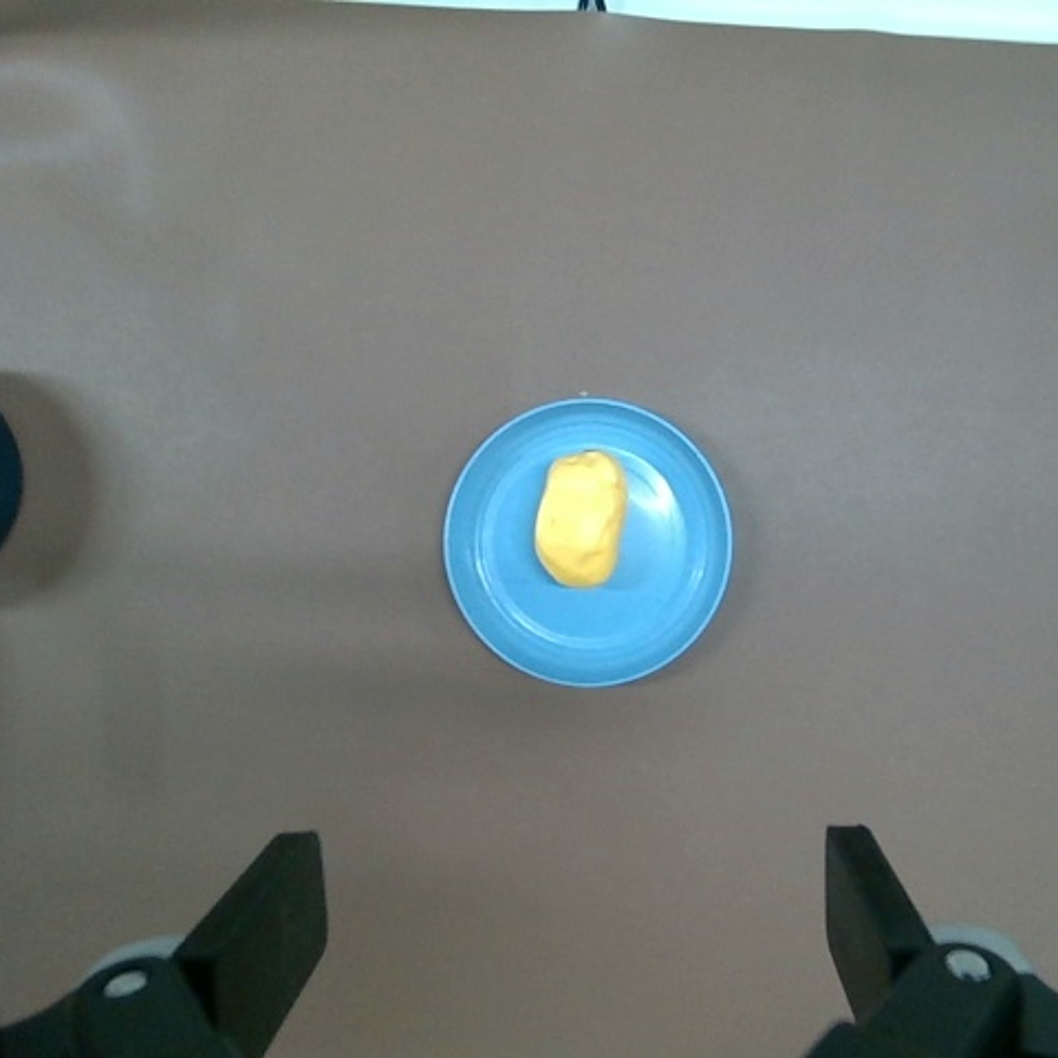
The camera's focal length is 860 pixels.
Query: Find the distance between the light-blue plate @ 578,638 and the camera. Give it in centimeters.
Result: 59.7 cm
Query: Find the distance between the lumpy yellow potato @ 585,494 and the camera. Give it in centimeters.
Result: 55.3 cm
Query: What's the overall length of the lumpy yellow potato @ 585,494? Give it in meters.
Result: 0.089 m
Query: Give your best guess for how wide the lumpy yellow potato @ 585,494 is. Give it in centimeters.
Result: 5.6 cm
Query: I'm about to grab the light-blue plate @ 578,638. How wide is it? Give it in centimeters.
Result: 19.6 cm
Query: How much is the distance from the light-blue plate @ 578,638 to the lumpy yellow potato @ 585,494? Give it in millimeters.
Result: 108 mm
